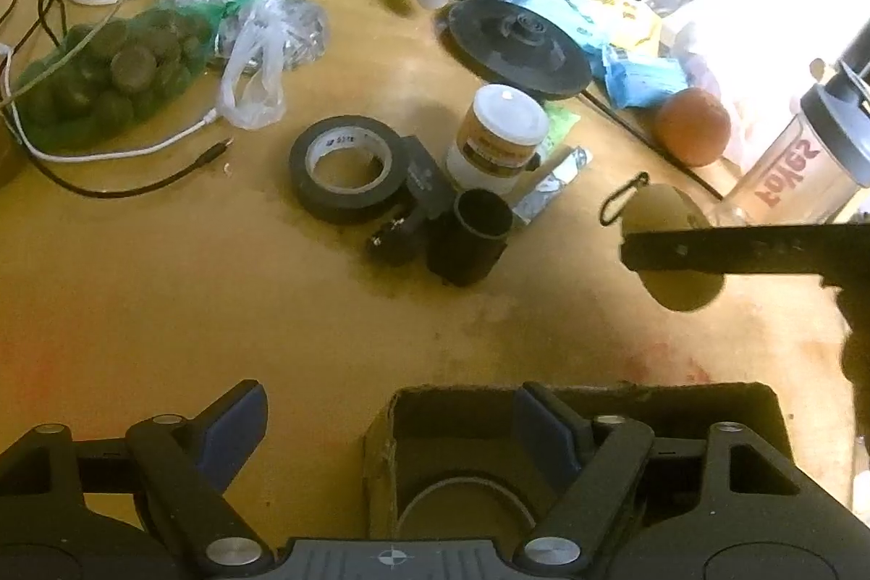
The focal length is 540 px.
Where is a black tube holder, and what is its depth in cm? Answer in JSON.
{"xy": [469, 239], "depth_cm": 29.9}
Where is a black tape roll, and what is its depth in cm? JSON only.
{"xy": [346, 166], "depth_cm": 35.9}
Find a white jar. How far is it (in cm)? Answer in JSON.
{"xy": [498, 134], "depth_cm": 33.0}
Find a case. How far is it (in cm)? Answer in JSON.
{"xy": [669, 211], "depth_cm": 25.2}
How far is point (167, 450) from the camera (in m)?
0.087
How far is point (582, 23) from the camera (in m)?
0.526
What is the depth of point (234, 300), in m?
0.289
